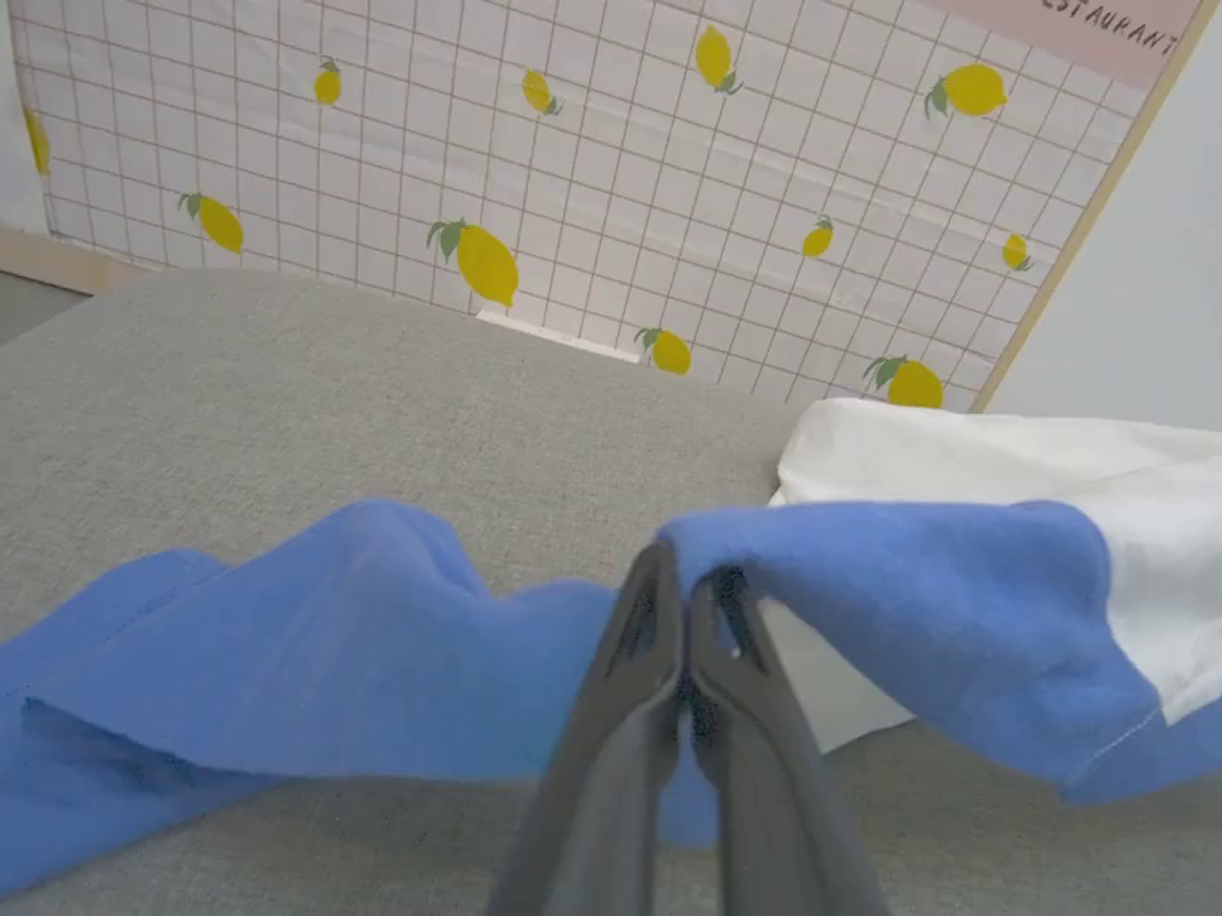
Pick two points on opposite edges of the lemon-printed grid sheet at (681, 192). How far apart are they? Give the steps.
Actual size ≈ 125.8 cm
Endpoints: (50, 162), (1080, 211)
Size in pixels = sqrt((1080 - 50)^2 + (211 - 162)^2) = 1031 px
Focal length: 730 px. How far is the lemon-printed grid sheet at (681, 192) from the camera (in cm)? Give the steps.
Distance = focal length * actual size / size in pixels = 730 * 125.8 / 1031 = 89.1 cm
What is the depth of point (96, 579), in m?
0.219
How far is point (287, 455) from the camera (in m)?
0.298
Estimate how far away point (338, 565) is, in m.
0.206
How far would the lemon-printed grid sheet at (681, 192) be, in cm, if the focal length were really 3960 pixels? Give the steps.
Distance = focal length * actual size / size in pixels = 3960 * 125.8 / 1031 = 483.2 cm
